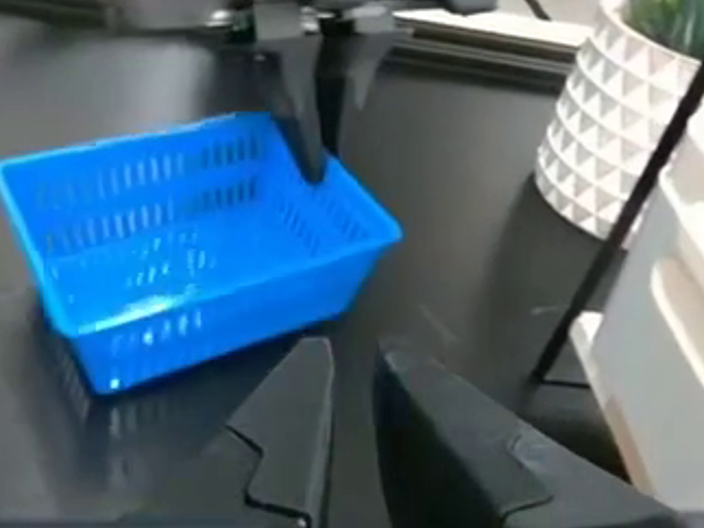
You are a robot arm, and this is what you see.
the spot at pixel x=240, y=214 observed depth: 15.0 inches.
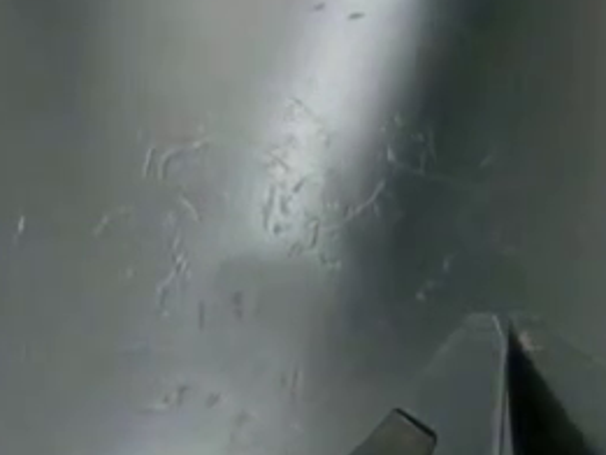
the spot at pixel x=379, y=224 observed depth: 12.2 inches.
